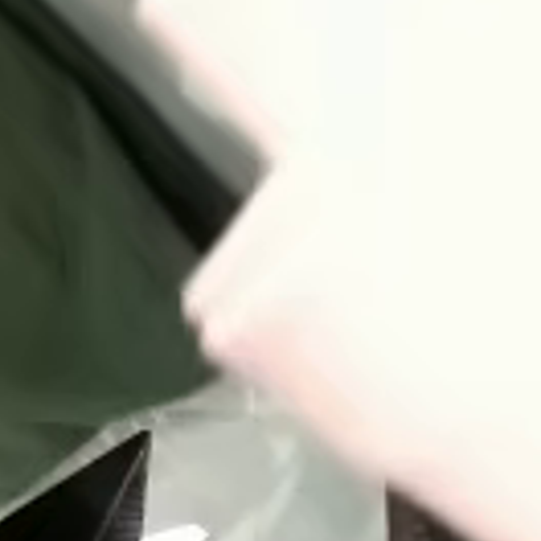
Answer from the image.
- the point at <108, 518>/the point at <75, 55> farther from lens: The point at <75, 55>.
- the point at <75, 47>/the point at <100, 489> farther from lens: The point at <75, 47>.
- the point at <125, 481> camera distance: 0.167 metres.
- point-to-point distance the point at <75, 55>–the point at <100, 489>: 0.085 metres.
